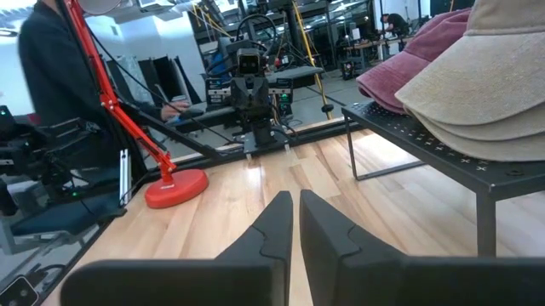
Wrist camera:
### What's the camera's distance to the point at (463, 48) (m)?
0.223m.

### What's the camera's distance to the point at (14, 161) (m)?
0.714m.

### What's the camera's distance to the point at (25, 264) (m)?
0.423m.

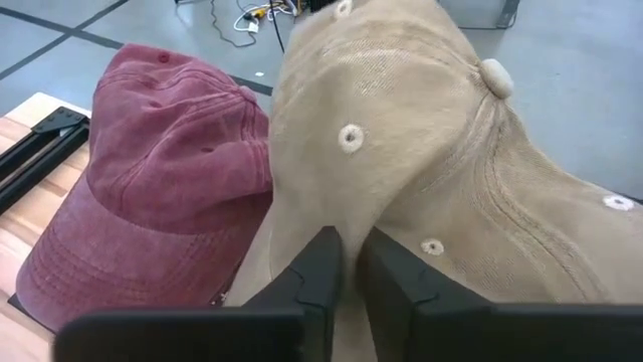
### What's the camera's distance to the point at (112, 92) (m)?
0.226m.

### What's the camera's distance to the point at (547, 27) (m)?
2.139m.

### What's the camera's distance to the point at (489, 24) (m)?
2.100m.

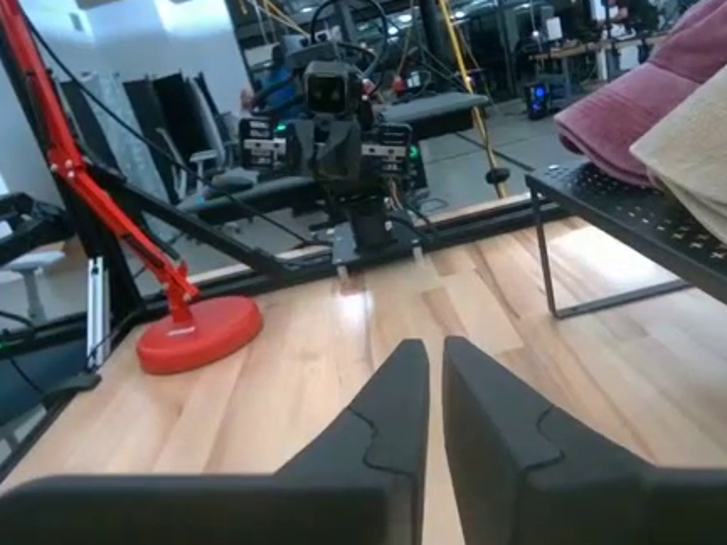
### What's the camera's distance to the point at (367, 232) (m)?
0.762m.

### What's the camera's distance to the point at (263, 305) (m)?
0.737m.

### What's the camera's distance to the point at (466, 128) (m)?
1.259m.

